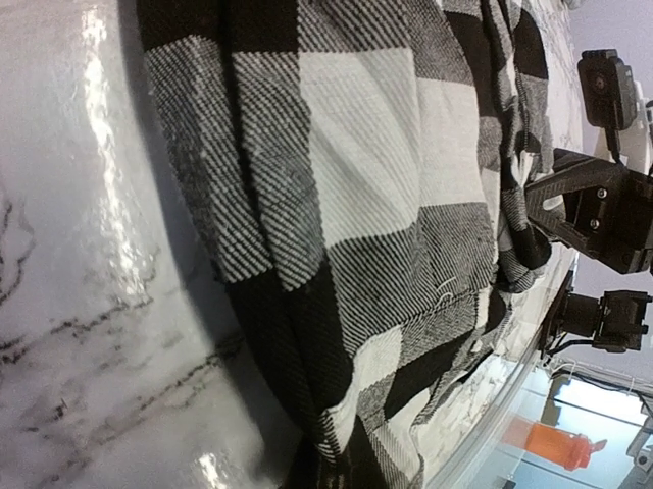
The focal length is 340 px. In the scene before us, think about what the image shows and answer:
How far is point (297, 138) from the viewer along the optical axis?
0.064 meters

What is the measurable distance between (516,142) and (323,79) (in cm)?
12.0

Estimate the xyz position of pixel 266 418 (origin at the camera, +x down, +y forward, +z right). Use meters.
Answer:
(0.049, 0.093, -0.020)

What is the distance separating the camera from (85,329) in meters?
0.056

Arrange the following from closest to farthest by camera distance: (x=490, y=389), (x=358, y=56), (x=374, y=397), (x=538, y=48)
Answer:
1. (x=358, y=56)
2. (x=374, y=397)
3. (x=538, y=48)
4. (x=490, y=389)

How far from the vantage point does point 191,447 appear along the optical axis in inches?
2.99

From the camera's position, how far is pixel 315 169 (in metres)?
0.069

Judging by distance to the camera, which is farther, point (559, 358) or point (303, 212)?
point (559, 358)

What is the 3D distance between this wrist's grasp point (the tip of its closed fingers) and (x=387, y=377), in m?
0.022

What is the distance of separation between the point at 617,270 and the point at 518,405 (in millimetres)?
287

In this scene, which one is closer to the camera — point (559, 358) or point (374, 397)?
point (374, 397)

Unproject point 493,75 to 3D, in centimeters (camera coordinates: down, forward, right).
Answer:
(-7.2, 11.8, 6.6)

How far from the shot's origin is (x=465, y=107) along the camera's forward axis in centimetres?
9.9

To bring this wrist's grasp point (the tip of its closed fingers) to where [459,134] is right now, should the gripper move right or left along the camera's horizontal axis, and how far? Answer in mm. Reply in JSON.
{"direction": "right", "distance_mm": 39}

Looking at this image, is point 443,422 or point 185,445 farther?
point 443,422

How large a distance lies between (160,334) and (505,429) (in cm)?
43.5

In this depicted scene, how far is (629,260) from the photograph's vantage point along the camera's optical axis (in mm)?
166

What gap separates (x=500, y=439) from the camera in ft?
1.137

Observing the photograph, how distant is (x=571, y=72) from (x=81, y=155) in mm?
595

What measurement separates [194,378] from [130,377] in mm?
16

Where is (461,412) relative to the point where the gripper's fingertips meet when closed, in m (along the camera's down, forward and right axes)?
(0.057, 0.114, 0.087)

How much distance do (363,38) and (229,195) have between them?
4.4cm

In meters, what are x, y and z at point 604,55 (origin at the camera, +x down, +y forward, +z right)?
(-0.125, 0.147, 0.173)

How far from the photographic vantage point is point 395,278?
0.286 ft

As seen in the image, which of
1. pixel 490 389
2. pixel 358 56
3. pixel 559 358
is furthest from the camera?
pixel 559 358

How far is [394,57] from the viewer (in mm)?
69

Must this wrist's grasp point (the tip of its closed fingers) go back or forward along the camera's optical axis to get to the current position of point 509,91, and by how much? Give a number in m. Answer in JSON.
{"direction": "forward", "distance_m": 0.032}
